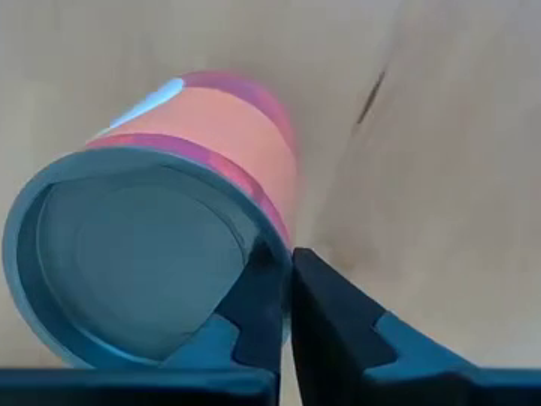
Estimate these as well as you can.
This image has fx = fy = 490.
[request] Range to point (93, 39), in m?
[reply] 0.214 meters
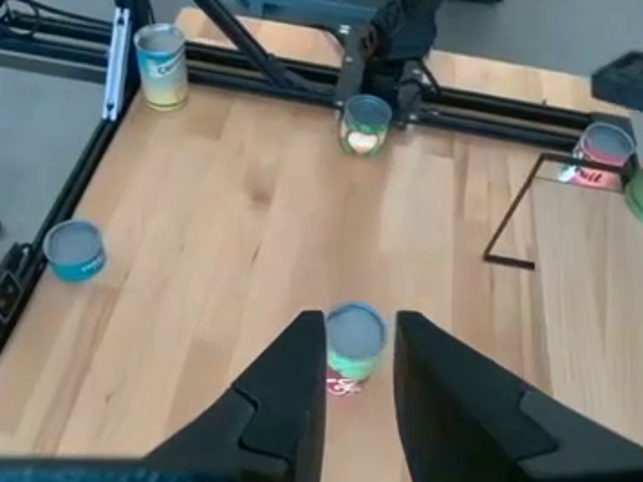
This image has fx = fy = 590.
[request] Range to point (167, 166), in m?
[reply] 0.774 meters
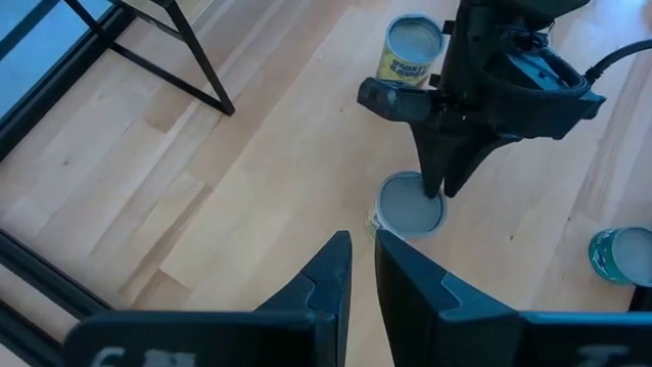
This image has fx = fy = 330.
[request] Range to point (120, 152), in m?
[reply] 0.404 meters
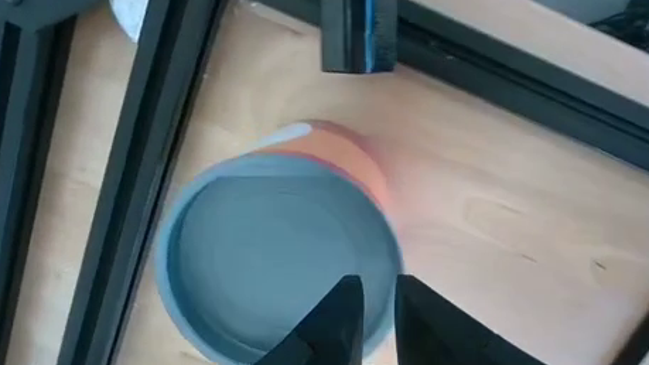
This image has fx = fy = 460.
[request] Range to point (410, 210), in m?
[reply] 0.189 meters
